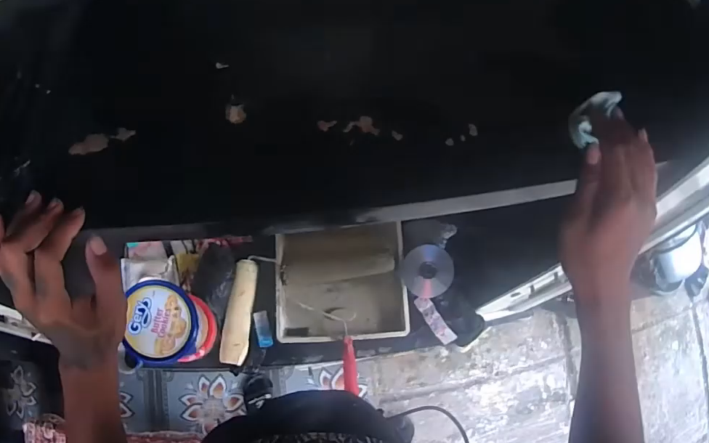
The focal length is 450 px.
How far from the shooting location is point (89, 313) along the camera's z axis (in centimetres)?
28.4

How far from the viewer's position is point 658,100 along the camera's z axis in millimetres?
419

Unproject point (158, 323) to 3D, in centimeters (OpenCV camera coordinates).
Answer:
(-32.2, 18.2, 68.9)

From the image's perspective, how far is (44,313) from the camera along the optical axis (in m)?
0.257

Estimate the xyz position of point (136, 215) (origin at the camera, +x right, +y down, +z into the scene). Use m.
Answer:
(-0.493, -0.002, 0.936)

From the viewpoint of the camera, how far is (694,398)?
1520mm

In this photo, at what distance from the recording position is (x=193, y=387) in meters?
1.407

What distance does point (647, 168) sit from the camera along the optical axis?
0.312 metres

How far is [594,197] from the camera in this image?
311 mm

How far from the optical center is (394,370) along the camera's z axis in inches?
59.08

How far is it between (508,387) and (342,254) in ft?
3.102

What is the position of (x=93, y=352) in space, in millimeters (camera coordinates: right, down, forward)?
(-195, 109, 293)

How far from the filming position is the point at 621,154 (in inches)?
11.90

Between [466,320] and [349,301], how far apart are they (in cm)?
27.4
